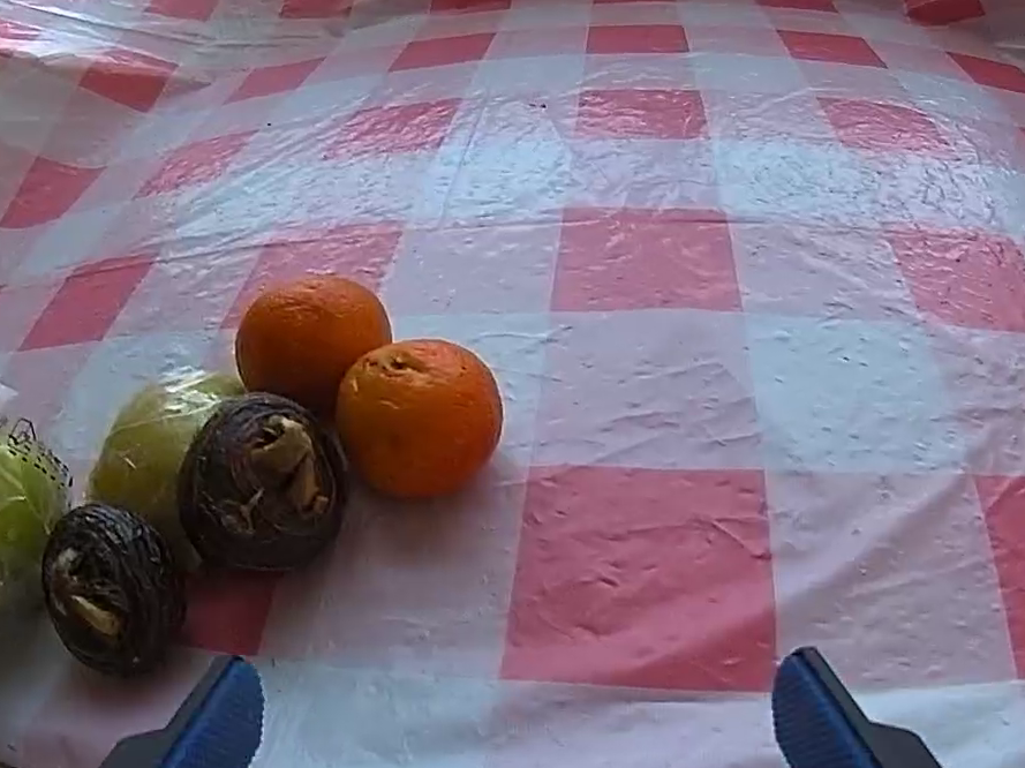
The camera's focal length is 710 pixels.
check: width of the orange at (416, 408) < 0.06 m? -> Yes
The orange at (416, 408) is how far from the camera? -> Around 150 mm.
